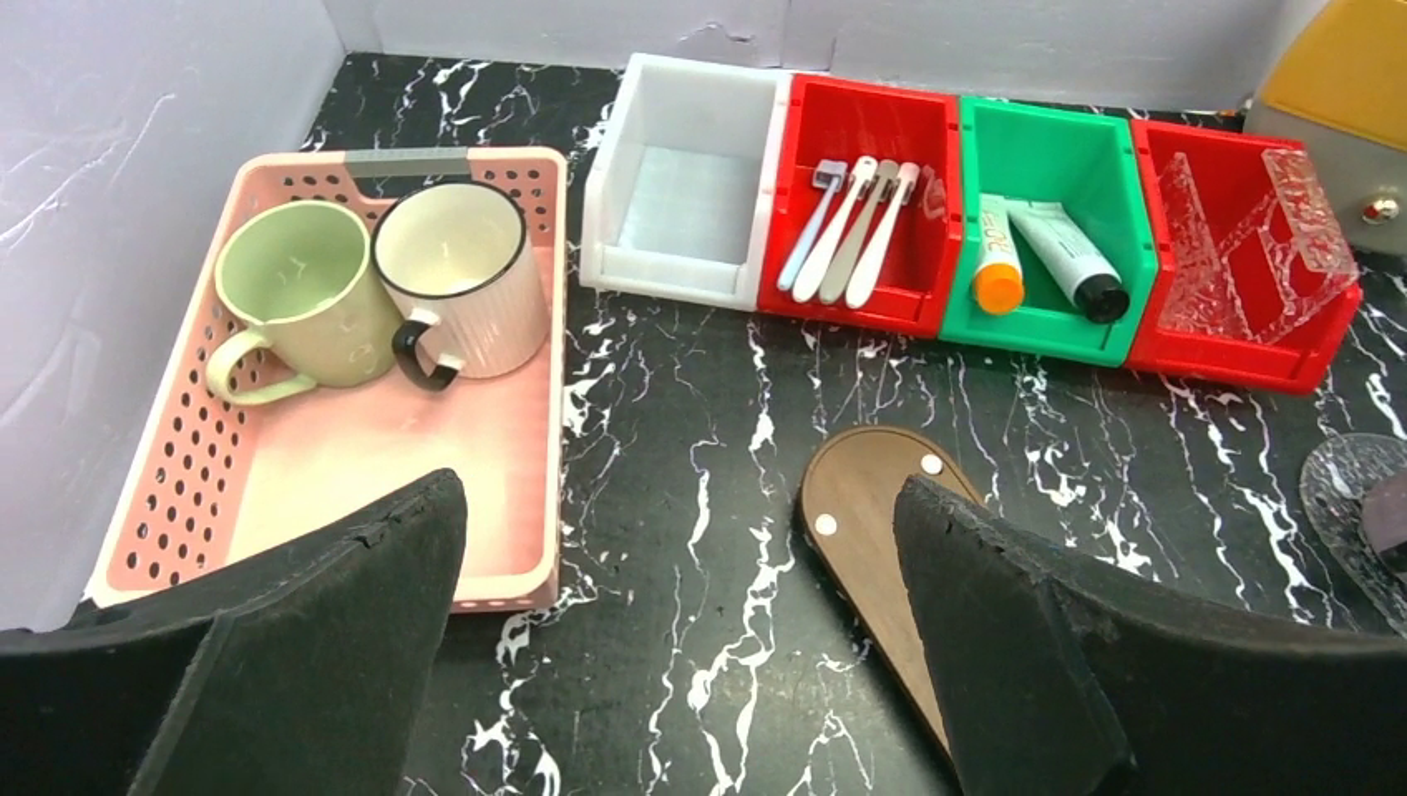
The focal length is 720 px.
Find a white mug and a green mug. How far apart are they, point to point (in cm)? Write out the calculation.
White mug: at (452, 247), depth ~ 44.4 cm
Green mug: at (301, 289), depth ~ 45.1 cm
Offset across the image ~ 10.1 cm
Depth offset = 45.1 - 44.4 = 0.7 cm
Straight-line distance = sqrt(offset across the image**2 + depth offset**2) = sqrt(10.1**2 + 0.7**2) = 10.1 cm
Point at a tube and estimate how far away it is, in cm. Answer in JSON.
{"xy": [1087, 277], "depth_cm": 45.0}
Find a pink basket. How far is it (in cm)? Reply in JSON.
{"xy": [246, 476], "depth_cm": 42.8}
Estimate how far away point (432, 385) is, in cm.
42.1
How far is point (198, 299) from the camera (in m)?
0.396
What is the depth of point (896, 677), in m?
0.367
